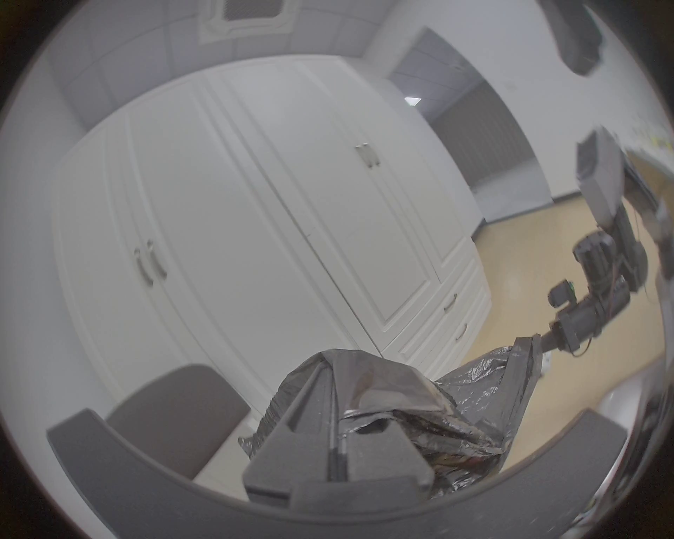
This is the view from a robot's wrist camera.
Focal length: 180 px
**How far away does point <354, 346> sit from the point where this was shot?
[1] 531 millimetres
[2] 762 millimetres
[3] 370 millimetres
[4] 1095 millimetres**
1

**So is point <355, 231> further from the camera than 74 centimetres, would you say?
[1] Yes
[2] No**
2

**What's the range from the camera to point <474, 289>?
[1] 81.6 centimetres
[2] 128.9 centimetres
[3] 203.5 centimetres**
1

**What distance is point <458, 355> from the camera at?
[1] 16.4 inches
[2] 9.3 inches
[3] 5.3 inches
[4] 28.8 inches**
4

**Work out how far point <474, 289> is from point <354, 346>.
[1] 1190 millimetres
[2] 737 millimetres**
2

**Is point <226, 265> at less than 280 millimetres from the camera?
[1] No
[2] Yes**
1

